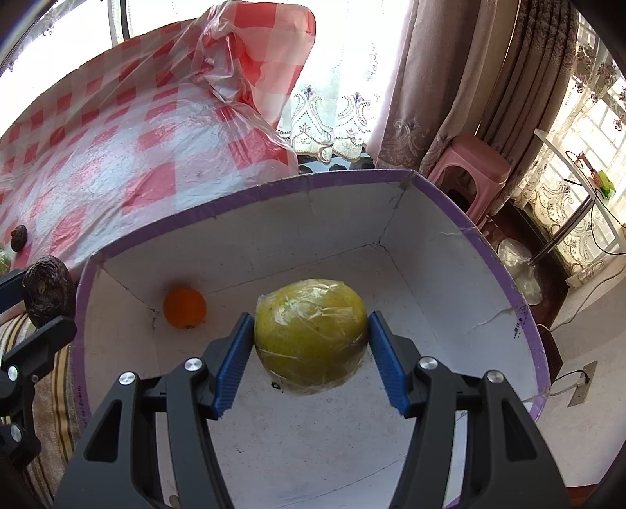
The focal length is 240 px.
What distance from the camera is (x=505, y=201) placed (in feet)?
3.271

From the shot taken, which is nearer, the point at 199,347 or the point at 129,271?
the point at 129,271

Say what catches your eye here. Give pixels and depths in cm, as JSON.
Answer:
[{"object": "orange", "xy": [184, 307], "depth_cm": 19.6}]

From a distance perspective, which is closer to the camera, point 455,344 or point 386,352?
point 386,352

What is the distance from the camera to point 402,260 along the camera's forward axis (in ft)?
0.868

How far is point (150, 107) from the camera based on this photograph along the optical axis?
29.4 centimetres

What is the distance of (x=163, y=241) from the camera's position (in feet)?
0.532

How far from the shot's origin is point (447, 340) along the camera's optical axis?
220 mm

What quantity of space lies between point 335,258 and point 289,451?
0.696 ft

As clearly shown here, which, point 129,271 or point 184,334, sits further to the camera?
point 184,334

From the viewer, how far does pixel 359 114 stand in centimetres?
90.5

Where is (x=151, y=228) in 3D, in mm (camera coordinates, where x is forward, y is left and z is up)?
(150, 119, 22)

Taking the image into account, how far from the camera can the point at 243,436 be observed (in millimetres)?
169

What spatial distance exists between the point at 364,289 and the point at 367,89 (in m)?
0.918

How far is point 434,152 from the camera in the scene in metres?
0.836

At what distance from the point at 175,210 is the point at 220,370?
0.135 metres

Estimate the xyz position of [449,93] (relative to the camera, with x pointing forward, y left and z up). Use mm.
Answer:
(624, -504, 601)

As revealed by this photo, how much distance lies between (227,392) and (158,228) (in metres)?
0.135
